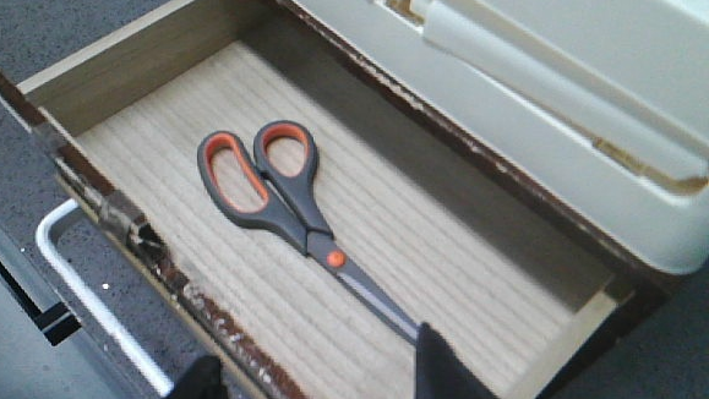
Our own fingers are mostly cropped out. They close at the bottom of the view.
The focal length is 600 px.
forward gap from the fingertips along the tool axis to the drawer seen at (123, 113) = 31 cm
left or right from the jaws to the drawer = left
